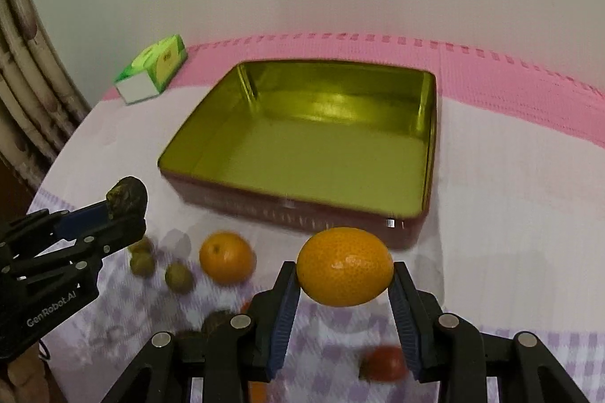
1. Give me the width of the small orange citrus fruit near column 345, row 266, please. I need it in cm.
4.0
2. Depth reading at the dark fruit near column 128, row 194 (cm)?
14.1
3. Which is farther out, the small orange citrus fruit near column 345, row 266 or the tin near column 301, row 208?
tin
